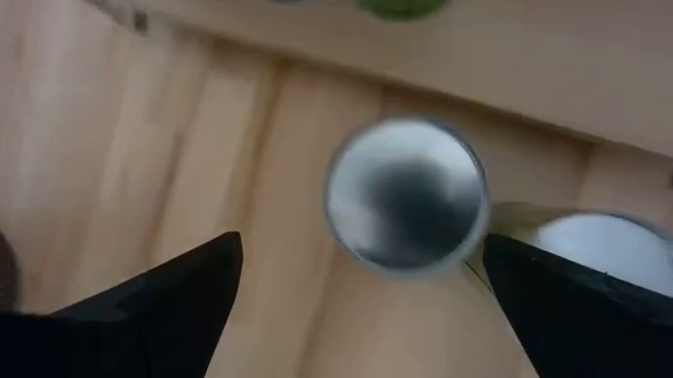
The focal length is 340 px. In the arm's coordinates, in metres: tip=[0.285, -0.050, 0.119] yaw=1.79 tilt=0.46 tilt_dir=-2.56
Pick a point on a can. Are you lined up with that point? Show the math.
Can: at (405, 193)
Where the gripper would land: (376, 244)
Offset right in the image: about 0.013 m
Offset up in the image: about 0.021 m
Image right, in the arm's axes = (cos(yaw), sin(yaw)) = (cos(1.79), sin(1.79)) = (-0.217, 0.976)
Image up, in the arm's axes = (-sin(yaw), cos(yaw)) = (-0.976, -0.217)
Move = offset right * image right + offset up * image up = 0.013 * (-0.217, 0.976) + 0.021 * (-0.976, -0.217) = (-0.023, 0.008) m
Goal = tip + move = (0.285, -0.050) + (-0.023, 0.008) = (0.262, -0.042) m
Length of the move = sqrt((-0.023)^2 + 0.008^2) = 0.024 m
Lined up (within 0.02 m)? 0.024 >= 0.02, so no
